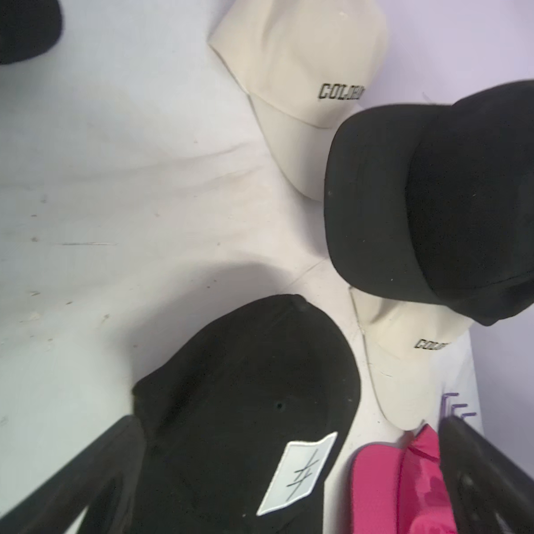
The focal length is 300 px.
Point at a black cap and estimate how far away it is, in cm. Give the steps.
Position in the image: (441, 175)
Edges: (457, 102), (497, 319)
Apparent size = √((497 - 457)² + (319 - 102)²) = 221 px
True size ≈ 17.1 cm
Distance = focal length · true size / apparent size = 300 · 17.1 / 221 = 23.2 cm
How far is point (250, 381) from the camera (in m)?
0.169
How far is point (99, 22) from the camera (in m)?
0.202
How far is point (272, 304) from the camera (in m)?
0.211
